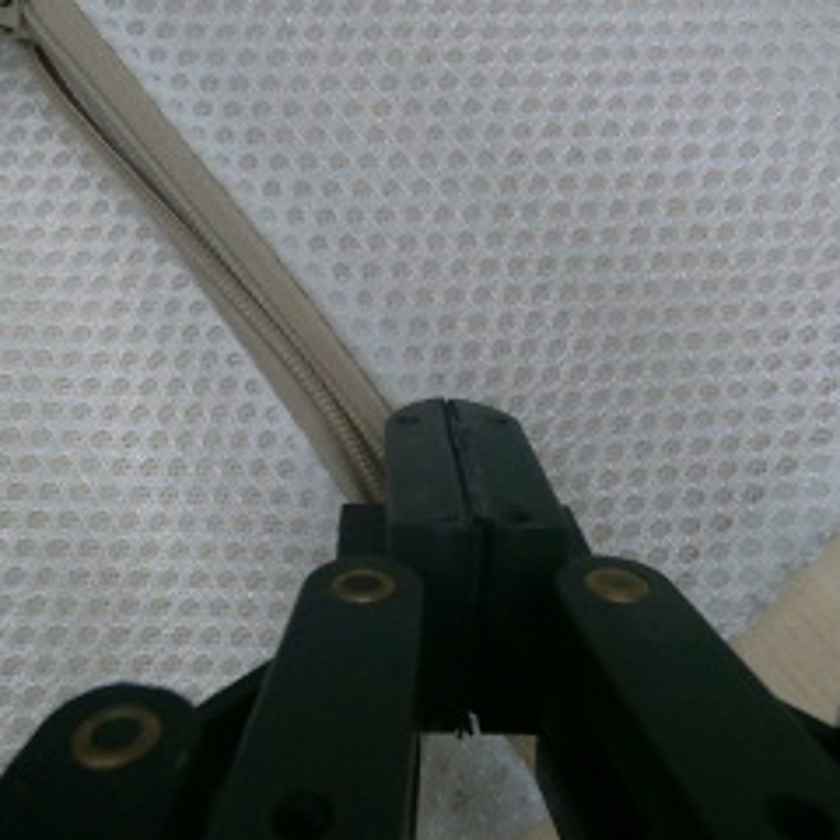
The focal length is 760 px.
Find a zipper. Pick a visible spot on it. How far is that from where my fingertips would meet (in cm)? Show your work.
Where the fingertips would meet: pixel (440, 463), depth ≈ 11.2 cm
Zipper: pixel (327, 393), depth ≈ 11.5 cm
Forward = object depth - fingertip depth = 11.5 - 11.2 = 0.3 cm
Right of the fingertips ≈ -1.7 cm
Down from the fingertips ≈ -1.0 cm
Total distance = sqrt(forward^2 + right^2 + down^2) = sqrt(0.3^2 + (-1.7)^2 + (-1.0)^2) = 2.0 cm
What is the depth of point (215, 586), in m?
0.10
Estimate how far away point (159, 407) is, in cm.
11.4
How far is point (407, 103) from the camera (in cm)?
12.3
